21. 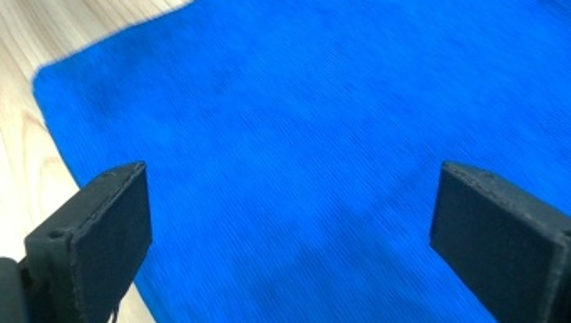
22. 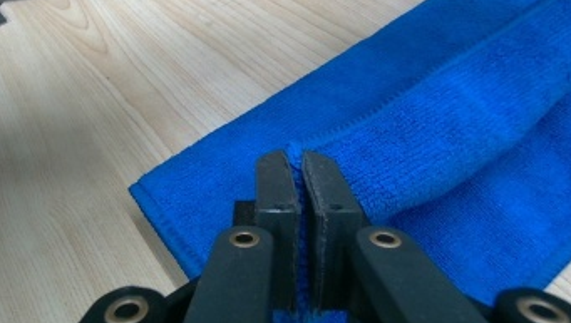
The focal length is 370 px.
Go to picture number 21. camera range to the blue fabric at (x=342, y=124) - 6.3 inches.
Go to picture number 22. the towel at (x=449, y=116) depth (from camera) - 5.7 inches.
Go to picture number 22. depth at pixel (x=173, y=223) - 6.2 inches.
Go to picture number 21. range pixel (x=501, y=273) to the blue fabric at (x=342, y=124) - 3.7 inches.
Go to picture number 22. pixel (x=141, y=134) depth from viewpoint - 8.0 inches.
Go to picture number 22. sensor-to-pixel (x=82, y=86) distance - 9.0 inches.
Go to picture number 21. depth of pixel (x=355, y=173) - 5.8 inches.
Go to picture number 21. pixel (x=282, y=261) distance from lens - 5.2 inches.
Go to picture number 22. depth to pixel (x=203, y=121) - 8.1 inches.
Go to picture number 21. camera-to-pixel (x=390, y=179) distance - 5.8 inches.
